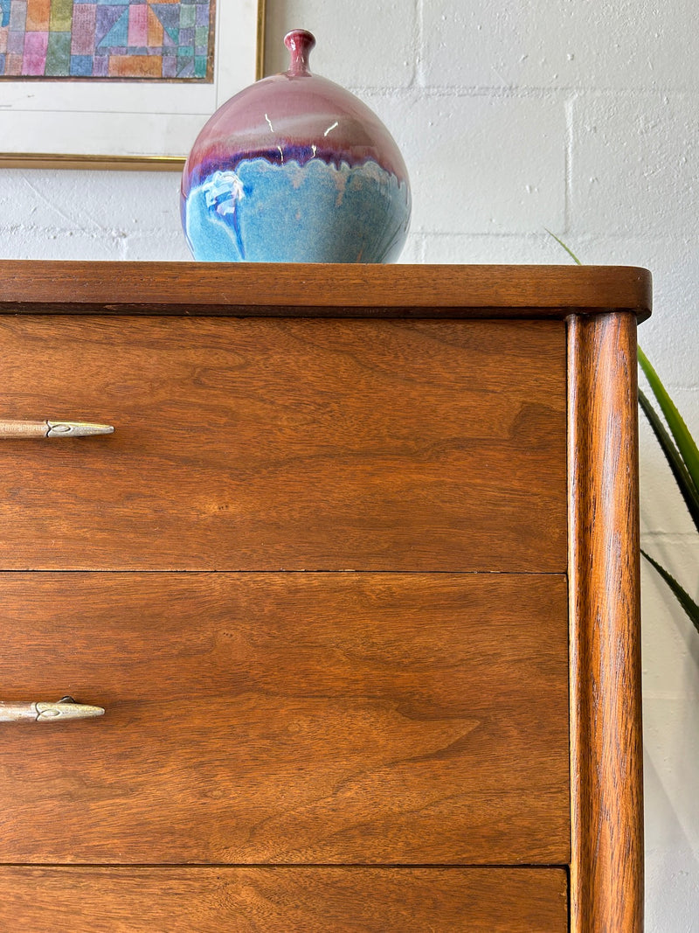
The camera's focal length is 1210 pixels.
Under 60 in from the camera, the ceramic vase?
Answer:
Yes.
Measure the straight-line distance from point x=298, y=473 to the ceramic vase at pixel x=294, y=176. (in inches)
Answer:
About 9.8 in.
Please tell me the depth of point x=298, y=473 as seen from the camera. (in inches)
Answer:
About 33.5 in.
